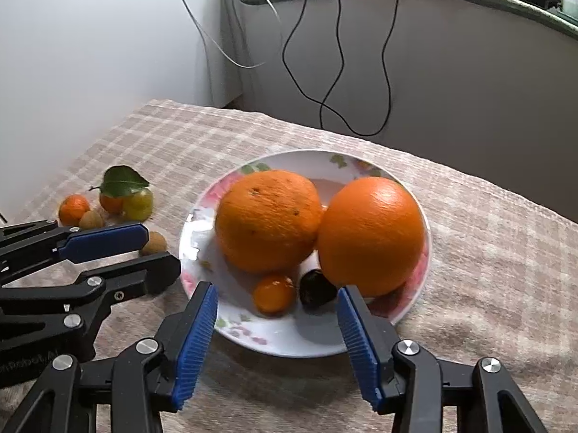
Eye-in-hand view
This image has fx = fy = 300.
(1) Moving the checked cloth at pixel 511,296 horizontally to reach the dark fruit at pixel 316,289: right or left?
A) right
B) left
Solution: B
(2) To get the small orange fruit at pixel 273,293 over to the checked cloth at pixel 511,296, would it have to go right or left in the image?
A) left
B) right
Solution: B
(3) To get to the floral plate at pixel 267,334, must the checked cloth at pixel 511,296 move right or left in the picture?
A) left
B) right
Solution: A
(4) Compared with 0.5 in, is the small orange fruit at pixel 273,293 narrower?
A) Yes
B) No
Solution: B
